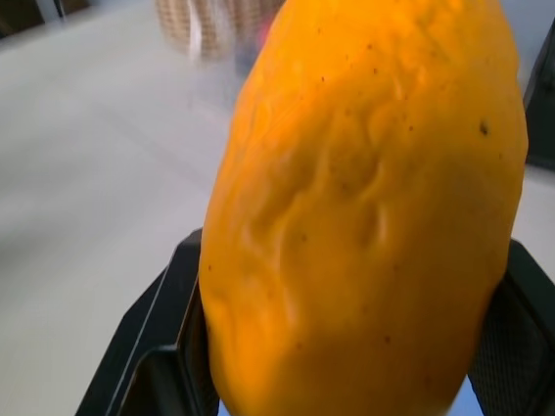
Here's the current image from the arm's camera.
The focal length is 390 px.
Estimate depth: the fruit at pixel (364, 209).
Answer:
That's 5.4 cm.
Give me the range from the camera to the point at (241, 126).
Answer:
The depth is 6.5 cm.
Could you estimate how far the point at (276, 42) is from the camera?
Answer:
It's roughly 6.5 cm from the lens.
